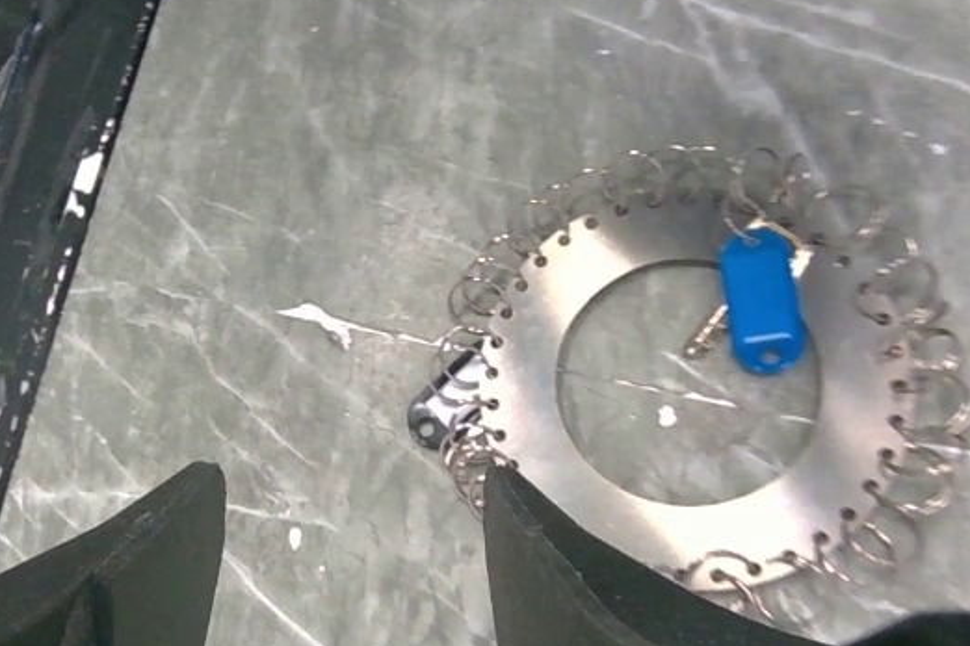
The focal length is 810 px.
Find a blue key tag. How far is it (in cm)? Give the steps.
Location: (755, 257)
Endpoints: (752, 226), (773, 374)
Size in pixels = √((773 - 752)² + (374 - 226)²) = 149 px
True size ≈ 5.0 cm
Distance = focal length · true size / size in pixels = 810 · 5.0 / 149 = 27.2 cm
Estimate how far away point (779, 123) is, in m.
0.287
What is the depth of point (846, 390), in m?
0.265
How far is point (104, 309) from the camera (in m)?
0.349
